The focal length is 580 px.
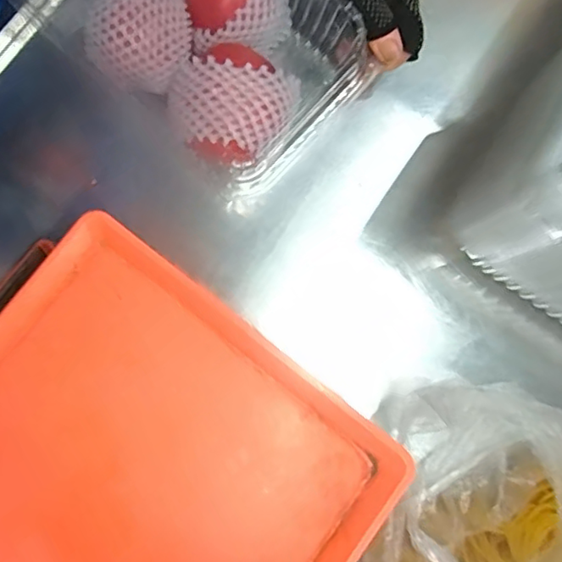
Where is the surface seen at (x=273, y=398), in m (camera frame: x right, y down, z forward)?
(-0.006, 0.066, 0.341)

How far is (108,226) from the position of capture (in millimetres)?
326

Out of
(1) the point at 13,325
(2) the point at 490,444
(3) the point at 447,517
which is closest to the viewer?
(1) the point at 13,325

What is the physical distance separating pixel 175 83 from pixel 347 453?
0.271 meters

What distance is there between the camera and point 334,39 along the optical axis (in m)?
0.458

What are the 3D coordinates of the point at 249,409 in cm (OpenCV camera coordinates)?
(-1.9, 7.2, 33.9)

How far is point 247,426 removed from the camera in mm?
338

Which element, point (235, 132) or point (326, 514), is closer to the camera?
point (326, 514)

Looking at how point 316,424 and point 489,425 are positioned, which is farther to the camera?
point 489,425

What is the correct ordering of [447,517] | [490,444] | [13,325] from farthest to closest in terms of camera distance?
[447,517], [490,444], [13,325]

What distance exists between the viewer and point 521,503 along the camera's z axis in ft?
1.407

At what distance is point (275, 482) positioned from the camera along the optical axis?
0.333 m

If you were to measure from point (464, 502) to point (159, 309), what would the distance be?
244 millimetres

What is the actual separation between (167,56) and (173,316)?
19.6cm

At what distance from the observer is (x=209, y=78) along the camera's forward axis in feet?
1.259

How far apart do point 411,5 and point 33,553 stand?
42.8 centimetres

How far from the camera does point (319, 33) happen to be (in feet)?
1.518

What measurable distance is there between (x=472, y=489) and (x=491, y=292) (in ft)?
0.486

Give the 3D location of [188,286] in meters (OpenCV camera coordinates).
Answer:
(-0.054, 0.003, 0.334)

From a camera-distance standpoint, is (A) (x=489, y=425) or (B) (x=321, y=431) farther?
(A) (x=489, y=425)

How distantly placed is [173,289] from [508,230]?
0.207 metres

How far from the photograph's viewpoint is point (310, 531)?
1.095 feet

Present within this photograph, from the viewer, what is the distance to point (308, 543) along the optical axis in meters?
0.334
